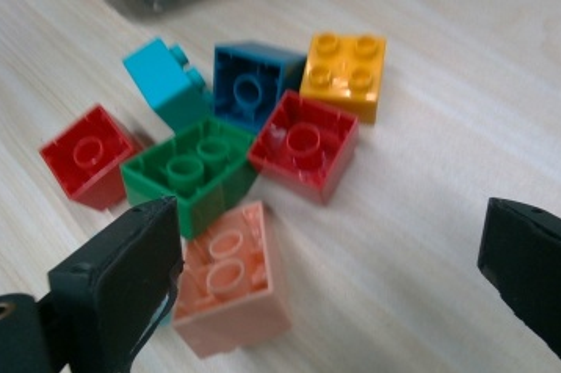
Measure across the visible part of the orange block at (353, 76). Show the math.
Physical span ≈ 2.9 cm
Opposite edges: (306, 69), (379, 81)
Apparent span = sqrt((379 - 306)^2 + (81 - 69)^2) = 74 px
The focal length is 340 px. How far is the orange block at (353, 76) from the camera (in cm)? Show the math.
Distance = focal length * physical span / apparent span = 340 * 2.9 / 74 = 13.3 cm
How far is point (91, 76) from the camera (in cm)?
18.4
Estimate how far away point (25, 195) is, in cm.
16.4
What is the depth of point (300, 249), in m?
0.14
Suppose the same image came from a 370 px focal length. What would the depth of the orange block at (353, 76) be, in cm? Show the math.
Distance = focal length * physical span / apparent span = 370 * 2.9 / 74 = 14.5 cm
